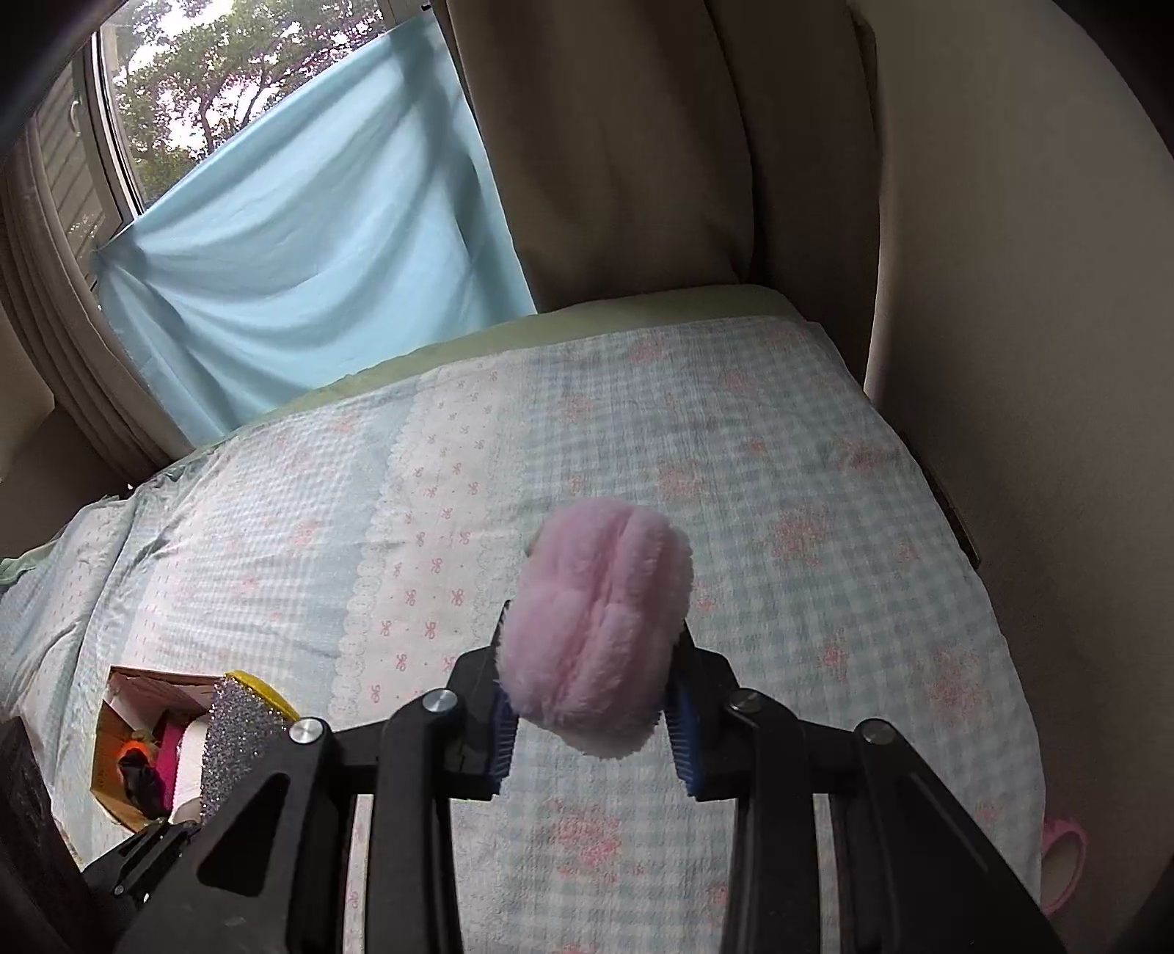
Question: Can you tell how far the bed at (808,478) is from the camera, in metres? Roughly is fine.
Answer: Approximately 0.35 m.

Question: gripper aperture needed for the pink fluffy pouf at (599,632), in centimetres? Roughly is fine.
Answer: Approximately 4 cm.

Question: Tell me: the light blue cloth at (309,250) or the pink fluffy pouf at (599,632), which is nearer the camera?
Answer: The pink fluffy pouf.

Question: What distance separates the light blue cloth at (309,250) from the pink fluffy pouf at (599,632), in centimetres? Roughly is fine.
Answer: Approximately 105 cm.

